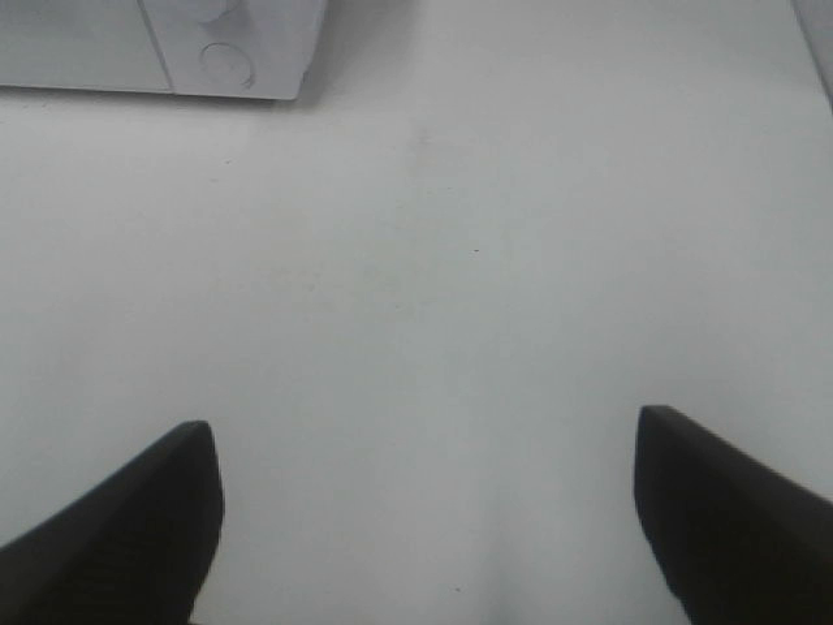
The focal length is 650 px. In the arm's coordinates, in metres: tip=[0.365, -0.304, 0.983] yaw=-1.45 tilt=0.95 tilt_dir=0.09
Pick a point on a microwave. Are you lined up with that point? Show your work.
Microwave: pixel (236, 48)
Spot straight below the gripper: (380, 621)
Error right in the image ≈ -0.108 m
Error up in the image ≈ 0.341 m
Image right, in the arm's axes = (cos(yaw), sin(yaw)) = (cos(-1.45), sin(-1.45)) = (0.121, -0.993)
Image up, in the arm's axes = (-sin(yaw), cos(yaw)) = (0.993, 0.121)
Move = error right × image right + error up × image up = -0.108 × (0.121, -0.993) + 0.341 × (0.993, 0.121) = (0.326, 0.149) m
Target = tip + move = (0.365, -0.304) + (0.326, 0.149) = (0.691, -0.155) m
Length of the move = √(0.326² + 0.149²) = 0.358 m
Lined up (within 0.02 m)? 0.358 ≥ 0.02, so no
